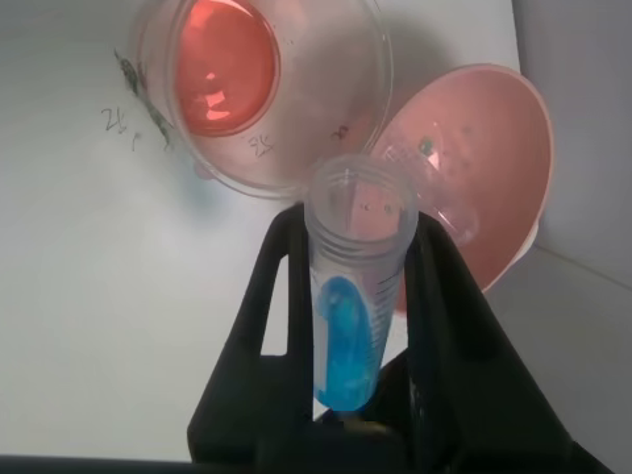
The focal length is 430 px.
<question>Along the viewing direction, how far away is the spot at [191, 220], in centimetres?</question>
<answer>25.1 cm</answer>
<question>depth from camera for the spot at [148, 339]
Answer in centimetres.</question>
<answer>26.8 cm</answer>
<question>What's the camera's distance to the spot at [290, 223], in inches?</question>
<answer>4.7 in</answer>
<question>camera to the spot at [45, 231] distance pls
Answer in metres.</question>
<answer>0.218 m</answer>
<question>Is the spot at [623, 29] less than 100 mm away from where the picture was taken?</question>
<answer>nope</answer>
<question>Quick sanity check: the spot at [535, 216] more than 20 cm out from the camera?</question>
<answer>yep</answer>
